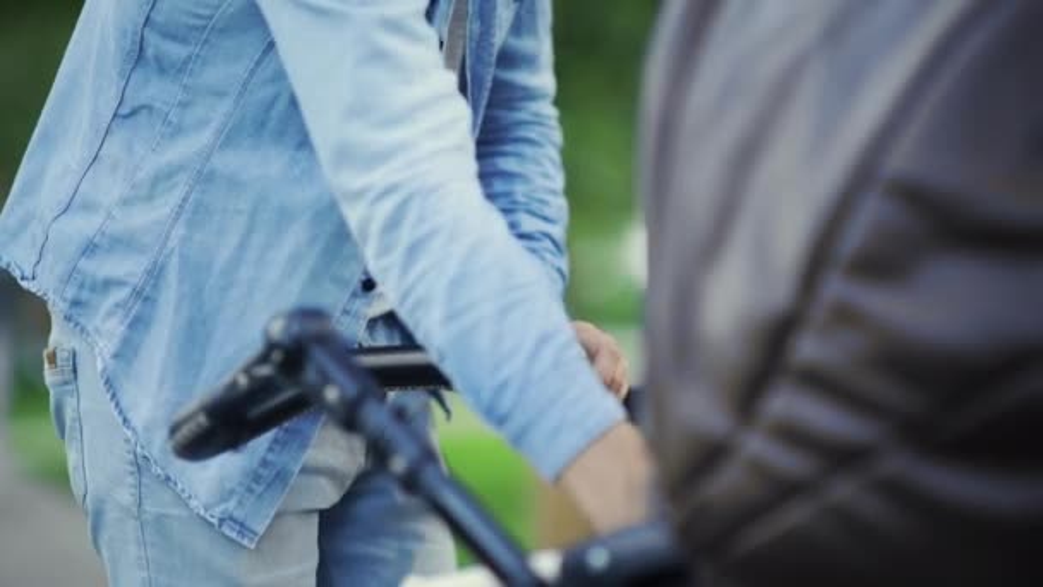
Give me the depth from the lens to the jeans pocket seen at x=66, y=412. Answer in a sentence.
The jeans pocket seen at x=66, y=412 is at a depth of 248.7 centimeters.
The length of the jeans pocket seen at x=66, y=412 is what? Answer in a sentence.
The actual length of the jeans pocket seen at x=66, y=412 is close to 15.0 centimeters.
